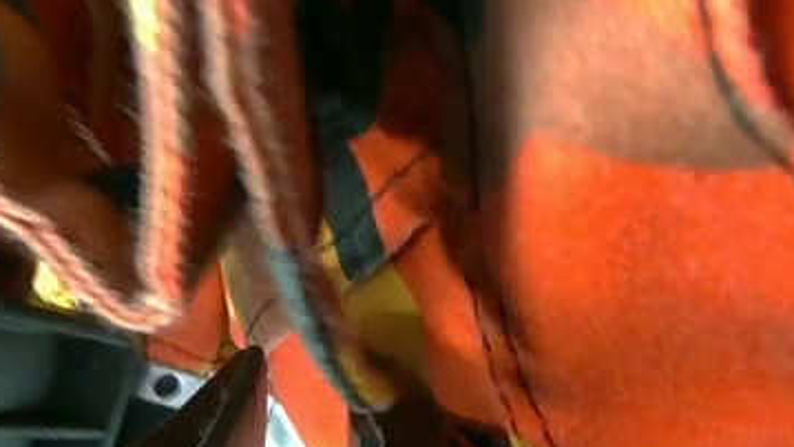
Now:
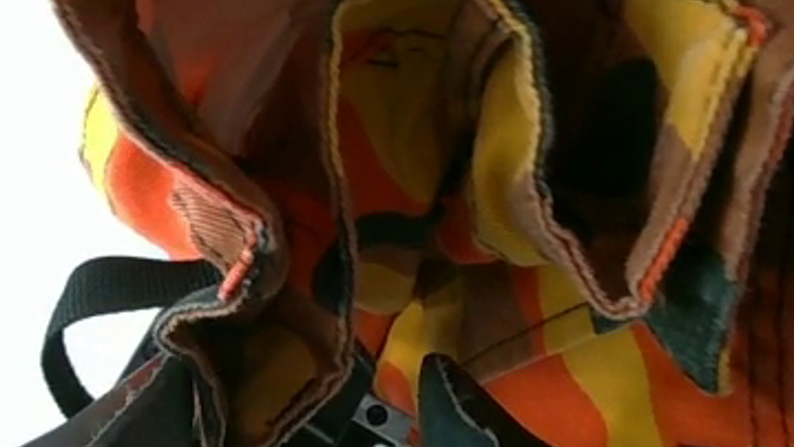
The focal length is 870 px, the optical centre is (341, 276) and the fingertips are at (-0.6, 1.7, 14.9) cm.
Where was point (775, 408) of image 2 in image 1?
[518, 385]
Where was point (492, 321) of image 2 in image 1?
[251, 279]
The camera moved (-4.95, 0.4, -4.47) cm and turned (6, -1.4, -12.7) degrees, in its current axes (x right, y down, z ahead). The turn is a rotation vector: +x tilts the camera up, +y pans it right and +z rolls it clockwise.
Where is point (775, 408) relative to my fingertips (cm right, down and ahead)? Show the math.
In image 1: (518, 385)
Lens distortion: small
Without the rotation = (518, 385) rotated by (-6, 1.4, 12.7) degrees = (505, 519)
Shift in x = 505 - 775 = -270 px
Pixels from centre = 505 - 341 = 164 px
Depth = (focal length · move right - pixels from centre · move ahead) / shift = (870 · (-4.95) - 164 · (-4.47)) / (-270) = (-4306.5 - (-733.08)) / (-270) = -3573.42 / (-270) = 13.2 cm
Right of the camera = (x - centre x) · depth / focal length = (775 - 341) · 13.2 / 870 = 6.6 cm
Down from the camera = (y - centre y) · depth / focal length = (408 - 276) · 13.2 / 870 = 2.0 cm
Offset = (right, down, depth) - fingertips = (6.6, 2.0, 13.2) - (-0.6, 1.7, 14.9) = (7.2, 0.3, -1.7) cm
Between the fingers? no
